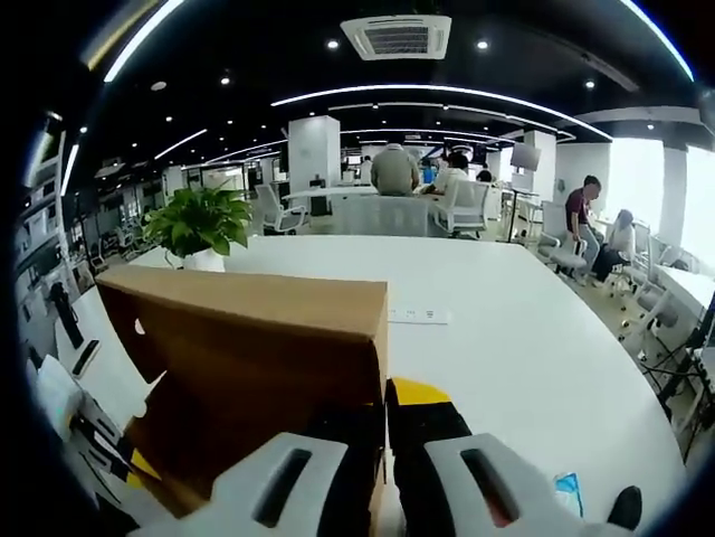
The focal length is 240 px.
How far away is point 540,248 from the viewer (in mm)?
2179

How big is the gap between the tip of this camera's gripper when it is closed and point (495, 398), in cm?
26.6

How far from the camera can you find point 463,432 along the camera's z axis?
2.54 inches

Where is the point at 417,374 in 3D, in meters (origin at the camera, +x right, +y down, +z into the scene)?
(0.067, 0.159, 0.348)

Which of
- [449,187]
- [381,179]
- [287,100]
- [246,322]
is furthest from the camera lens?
[287,100]

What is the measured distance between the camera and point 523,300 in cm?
52.4

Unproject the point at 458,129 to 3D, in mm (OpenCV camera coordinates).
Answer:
(2208, -3833, 5095)

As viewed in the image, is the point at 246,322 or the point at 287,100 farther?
the point at 287,100

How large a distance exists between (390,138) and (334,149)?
5.054 feet

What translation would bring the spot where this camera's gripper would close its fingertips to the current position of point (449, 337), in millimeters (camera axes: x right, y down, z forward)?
(132, 65, 297)

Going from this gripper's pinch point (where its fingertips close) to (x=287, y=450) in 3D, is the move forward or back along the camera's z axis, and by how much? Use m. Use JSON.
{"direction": "back", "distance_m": 0.076}

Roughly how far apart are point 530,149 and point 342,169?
165.22 inches

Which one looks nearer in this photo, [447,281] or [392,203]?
[447,281]

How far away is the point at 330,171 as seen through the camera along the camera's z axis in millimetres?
4766

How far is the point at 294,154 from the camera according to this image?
462.8cm

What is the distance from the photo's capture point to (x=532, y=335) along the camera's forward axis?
0.40 m

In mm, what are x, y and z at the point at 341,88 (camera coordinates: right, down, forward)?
(-596, -3278, 3190)

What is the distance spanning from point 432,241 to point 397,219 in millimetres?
304

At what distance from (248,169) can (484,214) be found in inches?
217.93

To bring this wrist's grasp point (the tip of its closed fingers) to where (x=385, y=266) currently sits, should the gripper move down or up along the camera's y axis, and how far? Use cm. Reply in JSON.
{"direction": "up", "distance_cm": 7.9}

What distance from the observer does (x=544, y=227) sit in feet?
7.01

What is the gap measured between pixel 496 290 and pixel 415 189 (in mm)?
2372

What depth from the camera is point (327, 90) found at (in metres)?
3.19

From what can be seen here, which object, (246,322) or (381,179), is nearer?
(246,322)

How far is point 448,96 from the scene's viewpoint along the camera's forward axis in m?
3.59

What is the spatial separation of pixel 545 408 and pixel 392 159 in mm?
2596

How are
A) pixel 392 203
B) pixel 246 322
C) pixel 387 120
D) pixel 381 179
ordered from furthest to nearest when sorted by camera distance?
pixel 387 120
pixel 381 179
pixel 392 203
pixel 246 322
